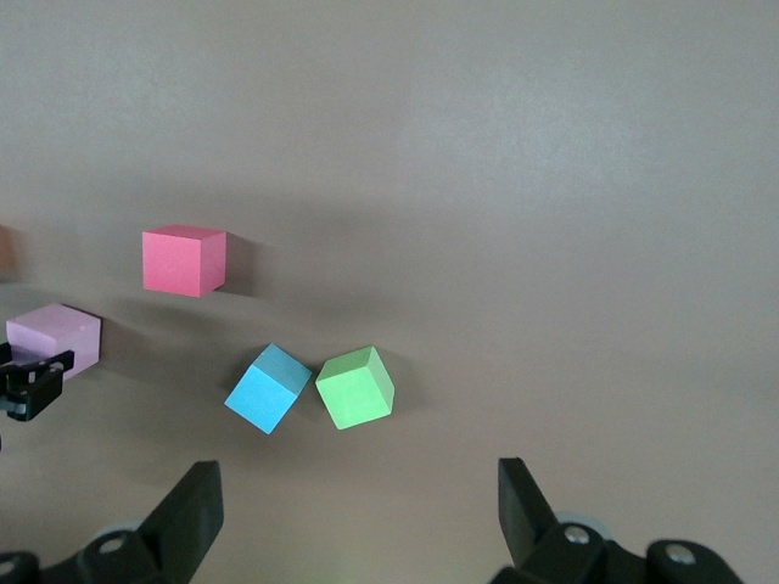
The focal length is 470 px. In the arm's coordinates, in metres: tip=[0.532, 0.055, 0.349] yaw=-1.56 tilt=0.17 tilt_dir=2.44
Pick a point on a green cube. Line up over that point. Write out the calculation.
Green cube: pixel (356, 386)
Where the gripper would land: (416, 269)
Gap right in the image: about -0.058 m
Gap up in the image: about -0.109 m
Image right, in the arm's axes = (cos(yaw), sin(yaw)) = (cos(-1.56), sin(-1.56)) = (0.011, -1.000)
Image up, in the arm's axes = (-sin(yaw), cos(yaw)) = (1.000, 0.011)
Move = gap right * image right + gap up * image up = -0.058 * (0.011, -1.000) + (-0.109) * (1.000, 0.011) = (-0.110, 0.057) m
New position = tip + move = (0.532, 0.055) + (-0.110, 0.057) = (0.422, 0.112) m
Distance to move = sqrt((-0.110)^2 + 0.057^2) = 0.124 m
Already lined up (within 0.02 m)? 0.124 >= 0.02, so no
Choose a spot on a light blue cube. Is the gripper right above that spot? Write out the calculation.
Light blue cube: pixel (274, 380)
Where the gripper would land: (416, 269)
Gap right in the image: about -0.143 m
Gap up in the image: about -0.105 m
Image right, in the arm's axes = (cos(yaw), sin(yaw)) = (cos(-1.56), sin(-1.56)) = (0.011, -1.000)
Image up, in the arm's axes = (-sin(yaw), cos(yaw)) = (1.000, 0.011)
Move = gap right * image right + gap up * image up = -0.143 * (0.011, -1.000) + (-0.105) * (1.000, 0.011) = (-0.107, 0.142) m
New position = tip + move = (0.532, 0.055) + (-0.107, 0.142) = (0.425, 0.197) m
Distance to move = sqrt((-0.107)^2 + 0.142^2) = 0.178 m
Lined up (within 0.02 m)? 0.178 >= 0.02, so no
